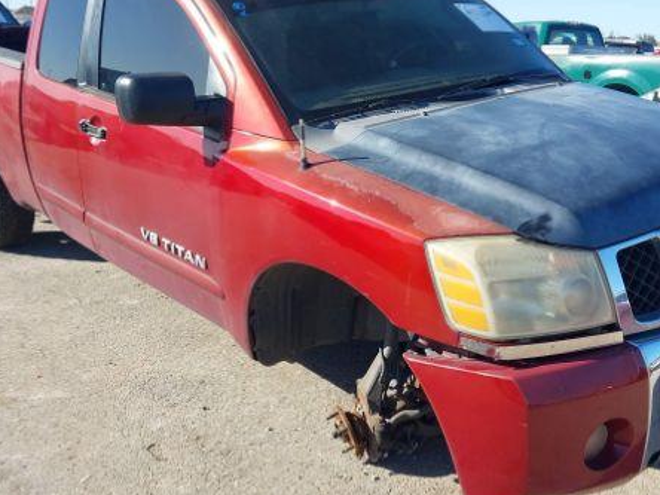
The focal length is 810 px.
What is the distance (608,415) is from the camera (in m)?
2.10

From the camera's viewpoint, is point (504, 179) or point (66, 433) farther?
point (66, 433)

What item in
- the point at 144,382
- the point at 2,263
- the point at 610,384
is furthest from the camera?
the point at 2,263

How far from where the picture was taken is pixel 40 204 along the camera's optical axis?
15.0 feet

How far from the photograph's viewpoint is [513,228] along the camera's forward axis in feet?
7.07

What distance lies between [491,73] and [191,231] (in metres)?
1.44

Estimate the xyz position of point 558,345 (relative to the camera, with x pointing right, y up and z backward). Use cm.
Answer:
(60, -26, -211)

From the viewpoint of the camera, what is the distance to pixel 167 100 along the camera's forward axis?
2760 millimetres

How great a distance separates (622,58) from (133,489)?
7869 mm

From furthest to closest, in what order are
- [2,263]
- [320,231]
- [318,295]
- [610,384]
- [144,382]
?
[2,263] > [144,382] > [318,295] > [320,231] > [610,384]

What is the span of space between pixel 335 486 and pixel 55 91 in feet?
7.86

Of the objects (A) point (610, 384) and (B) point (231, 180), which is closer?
(A) point (610, 384)

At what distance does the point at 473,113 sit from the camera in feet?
9.47

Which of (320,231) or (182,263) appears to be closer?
(320,231)

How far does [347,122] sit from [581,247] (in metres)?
1.02

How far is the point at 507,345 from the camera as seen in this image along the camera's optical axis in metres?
2.13

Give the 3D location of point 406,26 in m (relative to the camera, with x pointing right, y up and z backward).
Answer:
(0.33, 0.96, -3.46)

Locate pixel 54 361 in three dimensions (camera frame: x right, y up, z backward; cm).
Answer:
(-132, -55, -399)

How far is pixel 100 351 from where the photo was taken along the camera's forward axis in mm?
4090

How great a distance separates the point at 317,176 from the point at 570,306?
91 centimetres

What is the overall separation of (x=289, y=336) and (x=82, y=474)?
920 mm

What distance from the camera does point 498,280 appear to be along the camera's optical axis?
213cm

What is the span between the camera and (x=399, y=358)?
272 cm
